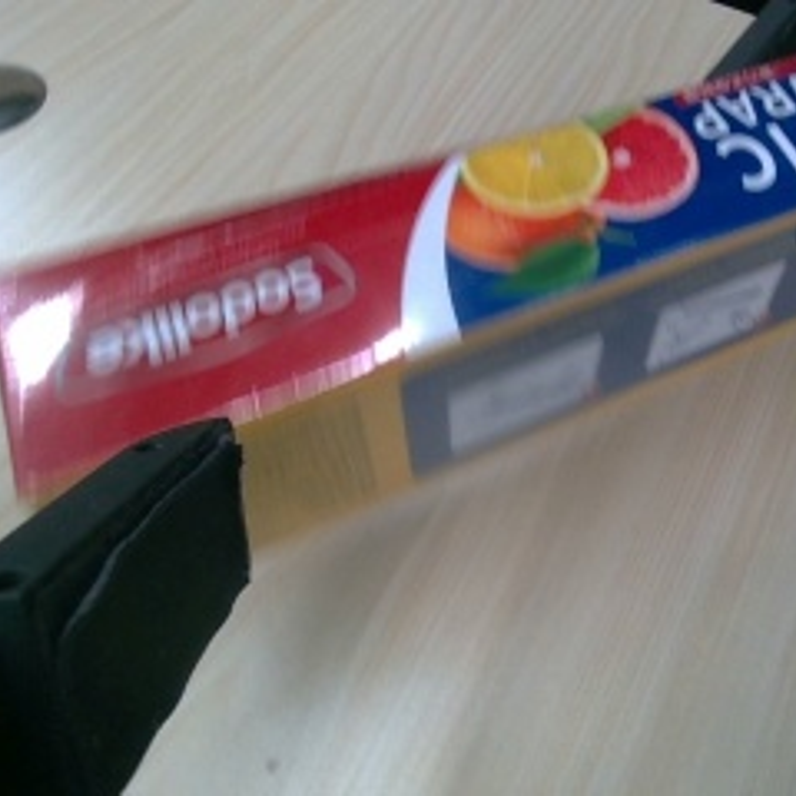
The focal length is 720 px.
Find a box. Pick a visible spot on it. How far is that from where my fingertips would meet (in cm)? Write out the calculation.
Where the fingertips would meet: pixel (569, 446), depth ≈ 11.4 cm
Box: pixel (412, 310), depth ≈ 14.1 cm
Ahead = object depth - fingertip depth = 14.1 - 11.4 = 2.7 cm
Right of the fingertips ≈ -2.8 cm
Down from the fingertips ≈ -2.5 cm
Straight-line distance = √(ahead² + right² + down²) = √(2.7² + (-2.8)² + (-2.5)²) = 4.6 cm
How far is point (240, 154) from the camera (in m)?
0.322
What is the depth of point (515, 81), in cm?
35.4
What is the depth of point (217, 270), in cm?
14.3
